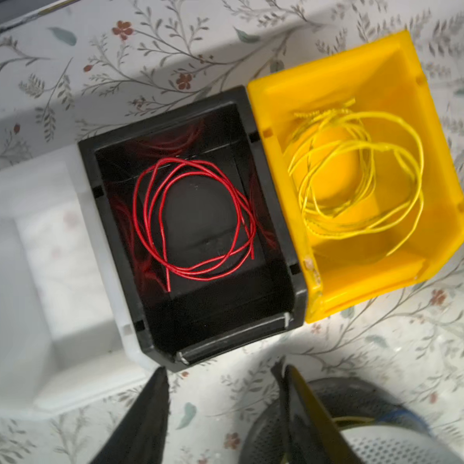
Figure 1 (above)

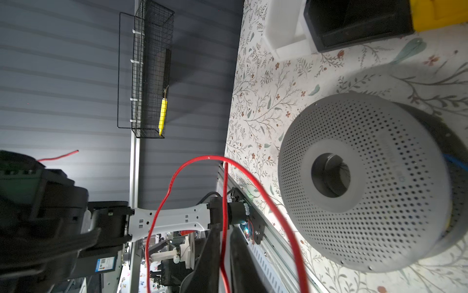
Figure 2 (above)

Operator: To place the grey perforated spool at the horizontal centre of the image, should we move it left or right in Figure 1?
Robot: Left
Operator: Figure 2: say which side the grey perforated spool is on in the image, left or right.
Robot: Right
